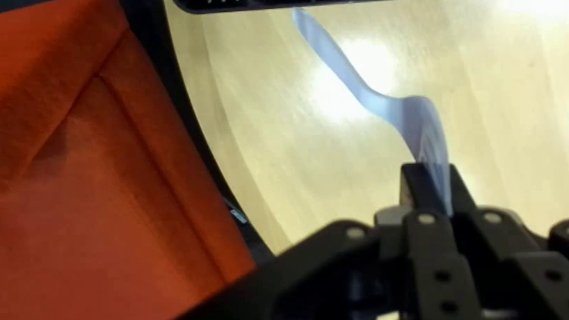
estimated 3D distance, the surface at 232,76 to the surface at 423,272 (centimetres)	45.1
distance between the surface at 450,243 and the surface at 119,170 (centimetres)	70.4
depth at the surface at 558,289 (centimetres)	8.9
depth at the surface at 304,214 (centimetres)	65.3
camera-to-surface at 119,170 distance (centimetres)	76.3
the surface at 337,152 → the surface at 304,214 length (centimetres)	11.2
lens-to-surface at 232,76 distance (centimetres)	52.8
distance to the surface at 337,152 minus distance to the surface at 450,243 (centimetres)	46.9
